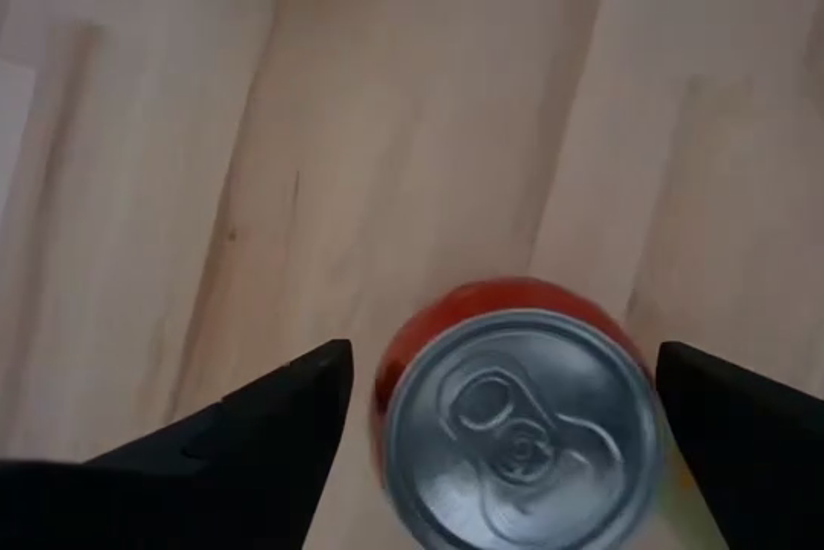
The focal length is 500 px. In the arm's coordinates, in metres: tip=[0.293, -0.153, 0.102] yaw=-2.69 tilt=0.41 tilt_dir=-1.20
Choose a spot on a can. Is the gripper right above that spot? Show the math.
Can: pixel (519, 440)
Spot straight below the gripper: (509, 365)
Gap right in the image ≈ 0.001 m
Gap up in the image ≈ -0.013 m
Image right, in the arm's axes = (cos(yaw), sin(yaw)) = (cos(-2.69), sin(-2.69)) = (-0.900, -0.436)
Image up, in the arm's axes = (-sin(yaw), cos(yaw)) = (0.436, -0.900)
Move = gap right × image right + gap up × image up = 0.001 × (-0.900, -0.436) + (-0.013) × (0.436, -0.900) = (-0.007, 0.011) m
Target = tip + move = (0.293, -0.153) + (-0.007, 0.011) = (0.286, -0.142) m
Length of the move = √((-0.007)² + 0.011²) = 0.013 m
Lined up (within 0.02 m)? 0.013 < 0.02, so yes
